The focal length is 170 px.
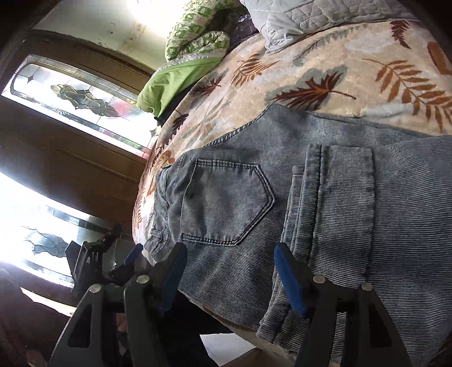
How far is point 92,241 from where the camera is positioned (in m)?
0.728

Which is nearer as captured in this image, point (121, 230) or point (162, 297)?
point (162, 297)

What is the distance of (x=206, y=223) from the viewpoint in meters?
0.204

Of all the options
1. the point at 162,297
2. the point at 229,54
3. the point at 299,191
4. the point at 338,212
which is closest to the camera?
the point at 162,297

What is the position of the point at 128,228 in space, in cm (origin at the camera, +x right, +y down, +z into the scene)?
(-57.9, 16.8, 86.9)

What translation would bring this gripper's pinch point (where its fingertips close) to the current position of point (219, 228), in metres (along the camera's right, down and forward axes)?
(-0.012, -0.004, 0.064)

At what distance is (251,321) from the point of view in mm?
126

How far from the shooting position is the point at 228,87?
0.351 m

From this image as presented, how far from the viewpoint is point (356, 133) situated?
4.58 inches

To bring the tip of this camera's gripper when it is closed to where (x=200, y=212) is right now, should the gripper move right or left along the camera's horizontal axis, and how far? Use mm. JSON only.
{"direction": "left", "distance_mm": 36}

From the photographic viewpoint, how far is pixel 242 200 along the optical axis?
189mm

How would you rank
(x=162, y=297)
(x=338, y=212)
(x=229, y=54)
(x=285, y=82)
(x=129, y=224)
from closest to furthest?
(x=162, y=297), (x=338, y=212), (x=285, y=82), (x=229, y=54), (x=129, y=224)

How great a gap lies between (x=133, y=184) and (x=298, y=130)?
0.945m

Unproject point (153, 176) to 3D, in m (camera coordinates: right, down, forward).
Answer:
(-0.230, -0.070, 0.488)

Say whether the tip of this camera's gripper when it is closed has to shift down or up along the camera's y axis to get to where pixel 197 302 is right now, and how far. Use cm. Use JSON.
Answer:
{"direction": "down", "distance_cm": 7.6}

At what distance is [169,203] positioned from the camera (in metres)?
0.274

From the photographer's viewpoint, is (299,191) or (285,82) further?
(285,82)

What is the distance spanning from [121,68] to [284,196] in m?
1.220

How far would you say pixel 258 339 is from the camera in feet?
0.482

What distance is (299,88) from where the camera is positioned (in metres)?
0.206

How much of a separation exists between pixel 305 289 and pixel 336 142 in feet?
0.426

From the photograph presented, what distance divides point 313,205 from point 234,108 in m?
0.259

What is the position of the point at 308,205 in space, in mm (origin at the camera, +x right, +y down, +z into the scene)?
(64, 5, 129)

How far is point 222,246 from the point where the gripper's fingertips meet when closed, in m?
0.055

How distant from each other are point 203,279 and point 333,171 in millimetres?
166

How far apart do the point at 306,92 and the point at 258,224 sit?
0.641 feet

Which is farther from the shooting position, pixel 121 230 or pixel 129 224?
pixel 129 224
